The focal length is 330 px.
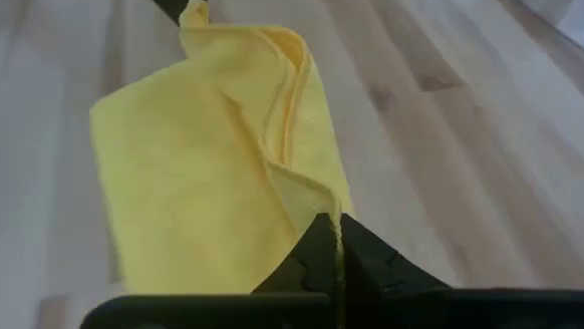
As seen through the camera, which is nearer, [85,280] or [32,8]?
[85,280]

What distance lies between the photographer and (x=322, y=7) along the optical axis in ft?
0.996

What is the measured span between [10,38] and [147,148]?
17.1cm

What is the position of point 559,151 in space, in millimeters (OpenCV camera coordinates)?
(193, -9, 229)

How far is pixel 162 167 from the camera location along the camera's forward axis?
0.204 meters

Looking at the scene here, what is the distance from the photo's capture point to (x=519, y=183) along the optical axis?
0.215 metres

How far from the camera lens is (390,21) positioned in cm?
29.7

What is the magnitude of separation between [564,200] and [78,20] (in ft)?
1.303

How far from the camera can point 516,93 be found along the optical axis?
0.843 ft

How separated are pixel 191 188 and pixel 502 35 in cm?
30.2

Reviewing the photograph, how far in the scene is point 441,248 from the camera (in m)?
0.190

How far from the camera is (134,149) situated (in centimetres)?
21.1

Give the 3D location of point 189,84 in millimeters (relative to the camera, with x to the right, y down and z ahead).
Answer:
(-72, -56, 232)

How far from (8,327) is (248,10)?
0.277 meters

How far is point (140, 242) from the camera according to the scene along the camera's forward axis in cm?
18.2

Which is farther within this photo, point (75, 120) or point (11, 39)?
point (11, 39)

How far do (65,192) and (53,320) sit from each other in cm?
7.4

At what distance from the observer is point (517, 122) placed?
9.52 inches

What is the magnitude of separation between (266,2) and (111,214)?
22.8cm

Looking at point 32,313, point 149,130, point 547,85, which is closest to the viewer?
point 32,313

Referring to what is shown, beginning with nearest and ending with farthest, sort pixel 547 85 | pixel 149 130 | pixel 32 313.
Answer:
pixel 32 313, pixel 149 130, pixel 547 85

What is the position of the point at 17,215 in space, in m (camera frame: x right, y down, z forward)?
(-0.160, 0.030, 0.192)

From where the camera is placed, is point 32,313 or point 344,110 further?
point 344,110
